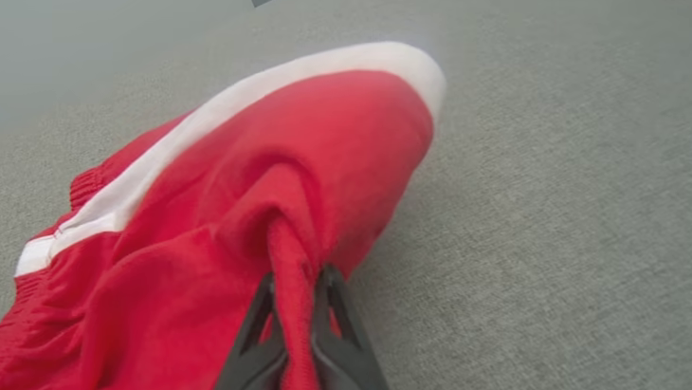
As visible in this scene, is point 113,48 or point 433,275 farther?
point 113,48

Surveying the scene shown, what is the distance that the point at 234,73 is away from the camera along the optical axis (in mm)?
321

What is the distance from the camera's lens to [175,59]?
0.37 meters

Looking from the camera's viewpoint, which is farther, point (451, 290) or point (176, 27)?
point (176, 27)

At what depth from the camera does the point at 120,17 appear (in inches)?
24.67

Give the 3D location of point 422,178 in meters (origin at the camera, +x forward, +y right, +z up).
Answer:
(0.201, 0.031, 0.006)

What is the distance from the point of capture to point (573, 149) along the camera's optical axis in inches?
7.47

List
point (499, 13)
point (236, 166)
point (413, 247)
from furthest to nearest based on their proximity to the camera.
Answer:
point (499, 13)
point (413, 247)
point (236, 166)

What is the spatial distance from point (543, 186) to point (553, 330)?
59 mm

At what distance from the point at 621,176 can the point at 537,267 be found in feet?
0.16

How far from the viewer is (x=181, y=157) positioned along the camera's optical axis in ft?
0.49

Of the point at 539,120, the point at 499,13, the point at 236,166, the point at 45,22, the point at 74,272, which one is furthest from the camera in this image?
the point at 45,22

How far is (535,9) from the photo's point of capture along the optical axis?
272 mm

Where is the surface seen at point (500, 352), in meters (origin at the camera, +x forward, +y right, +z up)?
(0.140, 0.045, -0.047)

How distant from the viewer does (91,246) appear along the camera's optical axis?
5.87 inches

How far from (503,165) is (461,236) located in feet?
0.13

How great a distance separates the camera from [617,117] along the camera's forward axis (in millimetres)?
196

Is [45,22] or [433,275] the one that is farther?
[45,22]

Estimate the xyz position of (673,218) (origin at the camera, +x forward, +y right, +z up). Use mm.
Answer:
(158, 103, -8)

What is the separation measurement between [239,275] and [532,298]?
93 mm

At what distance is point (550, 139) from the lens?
197 mm

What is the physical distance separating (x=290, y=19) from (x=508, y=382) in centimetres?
30.7

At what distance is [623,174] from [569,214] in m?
0.03
